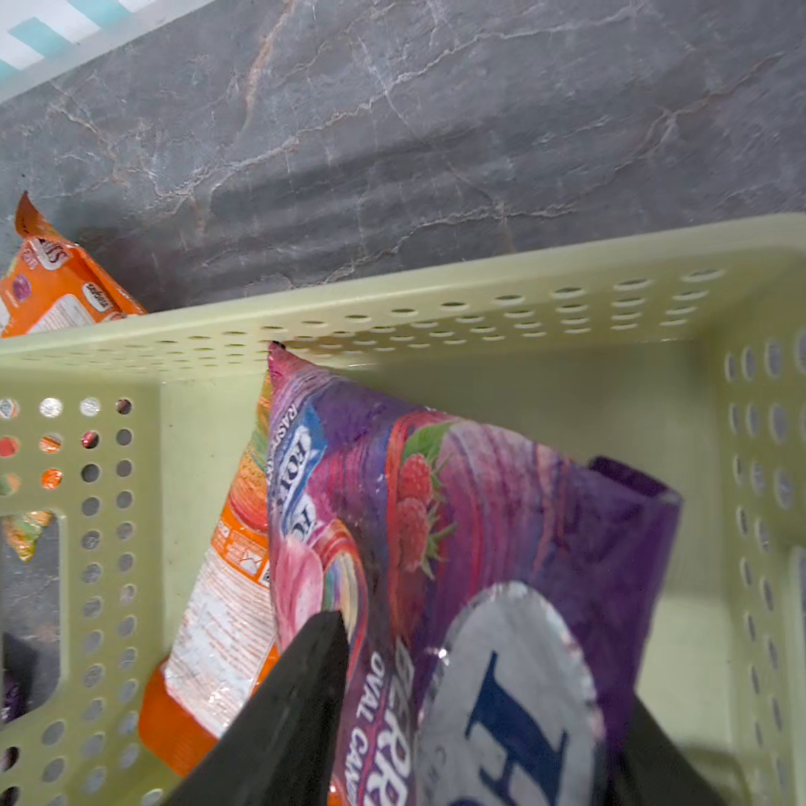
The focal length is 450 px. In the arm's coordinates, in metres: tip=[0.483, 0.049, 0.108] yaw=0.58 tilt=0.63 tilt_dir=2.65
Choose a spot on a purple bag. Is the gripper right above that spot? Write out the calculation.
Purple bag: pixel (484, 555)
Where the gripper would land: (444, 649)
Offset right in the image ≈ 0.014 m
Offset up in the image ≈ 0.025 m
Image right, in the arm's axes = (cos(yaw), sin(yaw)) = (cos(0.58), sin(0.58)) = (0.836, 0.548)
Image up, in the arm's axes = (-sin(yaw), cos(yaw)) = (-0.548, 0.836)
Move = offset right · image right + offset up · image up = 0.014 · (0.836, 0.548) + 0.025 · (-0.548, 0.836) = (-0.002, 0.029) m
New position = tip + move = (0.483, 0.049) + (-0.002, 0.029) = (0.481, 0.078) m
Distance to move = √((-0.002)² + 0.029²) = 0.029 m
Lined up (within 0.02 m)? 0.029 ≥ 0.02, so no
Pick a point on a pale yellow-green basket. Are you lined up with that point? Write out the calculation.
Pale yellow-green basket: pixel (682, 317)
Where the gripper would land: (444, 649)
Offset right in the image ≈ 0.056 m
Offset up in the image ≈ 0.076 m
Image right, in the arm's axes = (cos(yaw), sin(yaw)) = (cos(0.58), sin(0.58)) = (0.836, 0.548)
Image up, in the arm's axes = (-sin(yaw), cos(yaw)) = (-0.548, 0.836)
Move = offset right · image right + offset up · image up = 0.056 · (0.836, 0.548) + 0.076 · (-0.548, 0.836) = (0.005, 0.094) m
New position = tip + move = (0.483, 0.049) + (0.005, 0.094) = (0.488, 0.143) m
Distance to move = √(0.005² + 0.094²) = 0.094 m
Lined up (within 0.02 m)? 0.094 ≥ 0.02, so no
